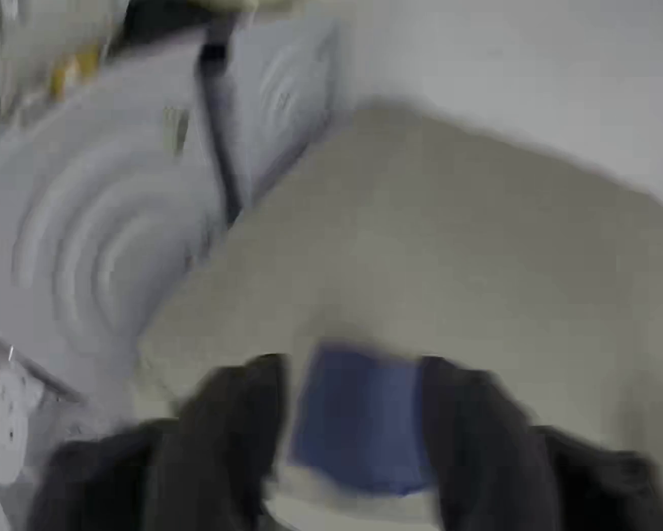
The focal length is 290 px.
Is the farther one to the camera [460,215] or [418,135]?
[418,135]

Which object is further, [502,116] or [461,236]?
[502,116]

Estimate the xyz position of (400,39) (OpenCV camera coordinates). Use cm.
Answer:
(24.6, -84.9, 83.5)

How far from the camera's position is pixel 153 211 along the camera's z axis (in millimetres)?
502

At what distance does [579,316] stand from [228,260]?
70.0cm

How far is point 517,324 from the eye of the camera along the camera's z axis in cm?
42.5

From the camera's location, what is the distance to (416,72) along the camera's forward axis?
0.91 meters

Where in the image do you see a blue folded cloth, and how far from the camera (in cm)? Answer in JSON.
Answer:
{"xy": [357, 420], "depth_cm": 32.9}

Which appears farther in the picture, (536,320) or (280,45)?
(280,45)

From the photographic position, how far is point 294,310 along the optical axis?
0.47 metres

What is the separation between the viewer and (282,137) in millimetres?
818

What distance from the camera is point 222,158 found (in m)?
0.71

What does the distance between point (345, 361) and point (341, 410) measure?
79 mm

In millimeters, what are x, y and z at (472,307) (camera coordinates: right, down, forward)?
(241, 76, 454)

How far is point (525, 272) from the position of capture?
0.49 metres

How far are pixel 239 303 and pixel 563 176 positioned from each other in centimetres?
106.4

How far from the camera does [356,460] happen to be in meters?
0.29

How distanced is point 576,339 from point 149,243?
844 mm
